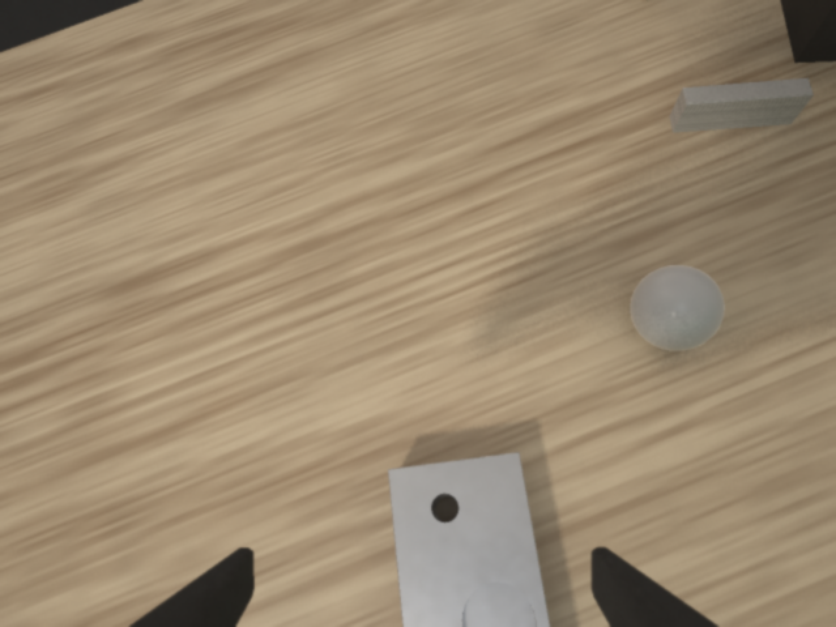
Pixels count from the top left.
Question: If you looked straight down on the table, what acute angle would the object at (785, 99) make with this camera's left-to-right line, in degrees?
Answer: 1°

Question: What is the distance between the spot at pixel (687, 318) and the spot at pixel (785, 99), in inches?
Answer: 5.7 inches

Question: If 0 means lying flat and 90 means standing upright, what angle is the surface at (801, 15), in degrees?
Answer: 90°

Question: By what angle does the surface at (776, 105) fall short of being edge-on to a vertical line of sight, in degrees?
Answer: 0°

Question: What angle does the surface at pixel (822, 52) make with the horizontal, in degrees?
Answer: 90°

